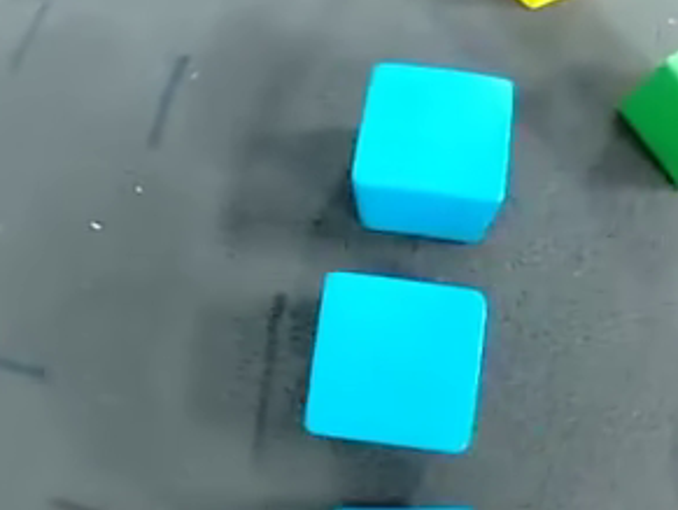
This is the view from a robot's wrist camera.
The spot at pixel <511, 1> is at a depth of 5.4 inches.
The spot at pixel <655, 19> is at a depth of 5.3 inches.
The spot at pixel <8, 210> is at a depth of 5.5 inches.
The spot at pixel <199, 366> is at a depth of 4.7 inches.
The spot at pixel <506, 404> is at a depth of 4.3 inches.
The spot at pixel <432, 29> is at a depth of 5.4 inches.
